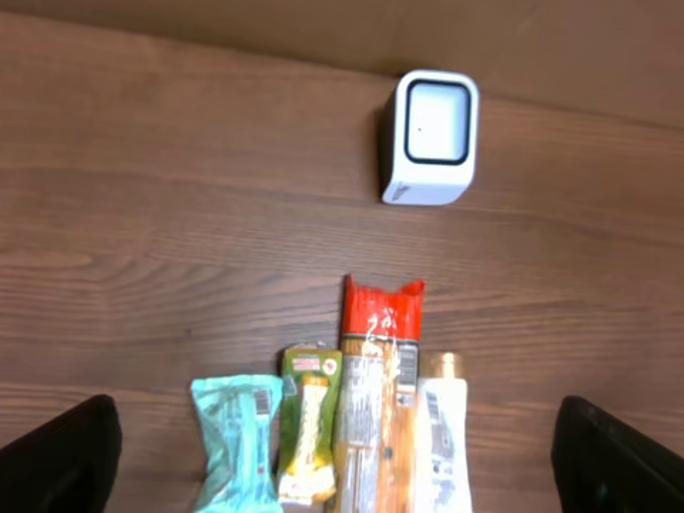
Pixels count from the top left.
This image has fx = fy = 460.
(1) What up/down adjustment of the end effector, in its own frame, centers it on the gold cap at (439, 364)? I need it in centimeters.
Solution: Down 21.8 centimetres
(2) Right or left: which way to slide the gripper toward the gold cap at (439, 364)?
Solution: Right
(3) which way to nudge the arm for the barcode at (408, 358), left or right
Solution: Right
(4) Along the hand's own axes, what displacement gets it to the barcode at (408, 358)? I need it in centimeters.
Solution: Right 7.7 centimetres, down 21.7 centimetres, forward 29.5 centimetres
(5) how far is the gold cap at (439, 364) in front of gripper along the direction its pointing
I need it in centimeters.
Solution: 28.8 centimetres
